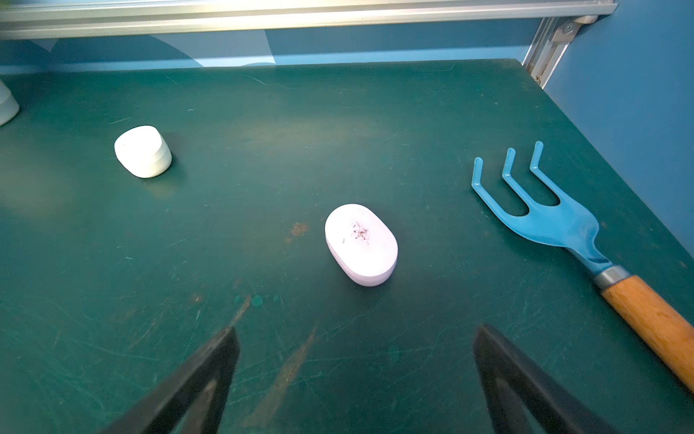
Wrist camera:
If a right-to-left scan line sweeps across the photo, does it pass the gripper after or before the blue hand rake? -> after
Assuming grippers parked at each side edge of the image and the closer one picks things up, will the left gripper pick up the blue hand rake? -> no
